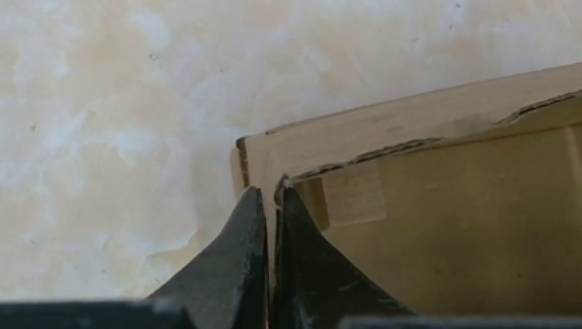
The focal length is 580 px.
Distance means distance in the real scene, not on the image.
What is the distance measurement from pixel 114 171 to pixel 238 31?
8.8 centimetres

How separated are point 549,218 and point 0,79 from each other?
26.0cm

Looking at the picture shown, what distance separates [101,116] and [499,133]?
18.3cm

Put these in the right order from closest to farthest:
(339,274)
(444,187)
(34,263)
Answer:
(339,274)
(34,263)
(444,187)

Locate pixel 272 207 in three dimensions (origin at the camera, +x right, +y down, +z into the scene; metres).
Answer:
(-0.004, 0.009, 0.130)

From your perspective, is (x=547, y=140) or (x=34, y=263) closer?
(x=34, y=263)

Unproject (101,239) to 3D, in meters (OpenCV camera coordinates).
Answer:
(-0.083, 0.032, 0.252)

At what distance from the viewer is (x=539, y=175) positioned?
27.3cm

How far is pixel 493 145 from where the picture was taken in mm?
274

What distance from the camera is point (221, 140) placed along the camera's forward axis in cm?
26.5

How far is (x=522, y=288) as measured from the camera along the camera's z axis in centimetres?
26.4

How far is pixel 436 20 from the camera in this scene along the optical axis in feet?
0.939

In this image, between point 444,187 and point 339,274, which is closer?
point 339,274

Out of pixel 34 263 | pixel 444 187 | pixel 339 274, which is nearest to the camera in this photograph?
pixel 339 274

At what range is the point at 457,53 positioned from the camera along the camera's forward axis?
0.930 ft

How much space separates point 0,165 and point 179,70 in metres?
0.090

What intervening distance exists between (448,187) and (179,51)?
0.140 meters

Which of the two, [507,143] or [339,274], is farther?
[507,143]

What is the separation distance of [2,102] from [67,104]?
30 millimetres

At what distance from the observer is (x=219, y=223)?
0.258 m

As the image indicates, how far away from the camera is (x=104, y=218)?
25.4cm

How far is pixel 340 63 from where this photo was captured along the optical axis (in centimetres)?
27.7

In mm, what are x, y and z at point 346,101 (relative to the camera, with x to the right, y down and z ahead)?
(26, -30, 275)
